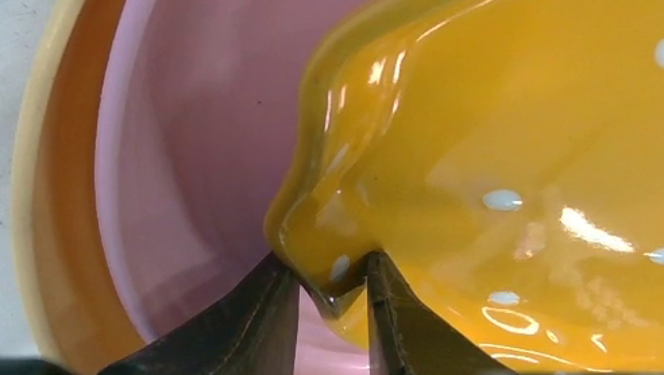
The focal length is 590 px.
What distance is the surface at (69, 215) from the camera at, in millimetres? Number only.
124
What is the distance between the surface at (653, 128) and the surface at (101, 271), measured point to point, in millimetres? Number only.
132
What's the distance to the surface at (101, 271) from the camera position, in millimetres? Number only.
134
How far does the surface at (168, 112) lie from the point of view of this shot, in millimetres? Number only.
120
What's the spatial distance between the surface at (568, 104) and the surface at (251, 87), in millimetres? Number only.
69
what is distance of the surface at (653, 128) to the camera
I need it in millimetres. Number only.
134
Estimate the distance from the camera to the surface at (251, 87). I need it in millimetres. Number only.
125
